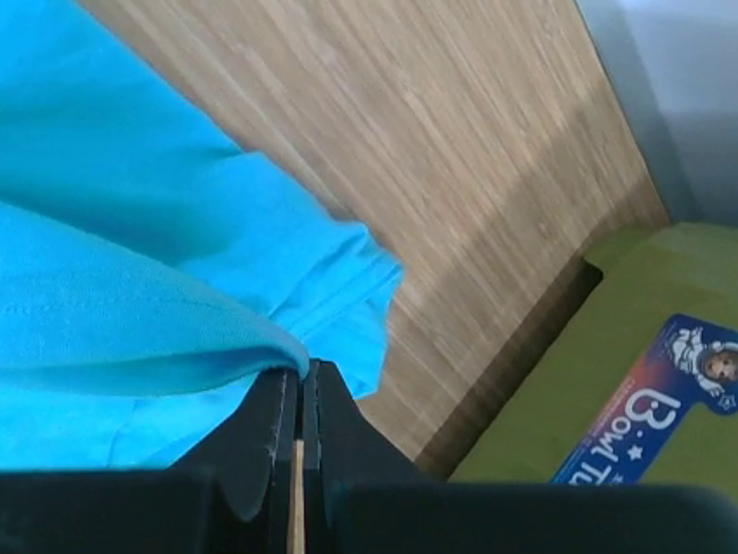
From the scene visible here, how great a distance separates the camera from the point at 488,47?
27.3 centimetres

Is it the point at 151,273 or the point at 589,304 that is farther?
the point at 589,304

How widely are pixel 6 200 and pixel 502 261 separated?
0.210m

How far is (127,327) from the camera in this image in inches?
6.25

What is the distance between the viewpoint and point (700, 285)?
28.9 centimetres

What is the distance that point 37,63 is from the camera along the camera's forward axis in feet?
0.579

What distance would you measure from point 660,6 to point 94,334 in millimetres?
287

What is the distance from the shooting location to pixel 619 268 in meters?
0.320

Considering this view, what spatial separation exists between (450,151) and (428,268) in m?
0.049

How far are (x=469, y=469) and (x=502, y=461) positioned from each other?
0.017m

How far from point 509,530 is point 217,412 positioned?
21.7cm

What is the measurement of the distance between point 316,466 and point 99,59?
149 millimetres

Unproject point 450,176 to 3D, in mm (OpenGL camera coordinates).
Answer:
(33, 41, -281)

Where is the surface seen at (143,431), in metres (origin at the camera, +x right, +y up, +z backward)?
(-0.078, -0.053, -0.228)

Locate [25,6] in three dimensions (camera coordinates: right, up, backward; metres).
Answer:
(-0.090, 0.071, -0.171)

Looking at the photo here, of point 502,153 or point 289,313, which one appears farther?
point 502,153

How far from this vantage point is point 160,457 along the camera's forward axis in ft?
0.773

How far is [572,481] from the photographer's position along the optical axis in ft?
0.868

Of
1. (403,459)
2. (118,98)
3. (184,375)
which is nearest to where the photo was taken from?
(403,459)

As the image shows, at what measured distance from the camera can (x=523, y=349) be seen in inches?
13.47

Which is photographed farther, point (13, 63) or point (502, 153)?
point (502, 153)

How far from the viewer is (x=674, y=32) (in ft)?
1.067

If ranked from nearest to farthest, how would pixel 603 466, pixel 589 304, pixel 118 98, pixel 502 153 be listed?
pixel 118 98
pixel 603 466
pixel 502 153
pixel 589 304
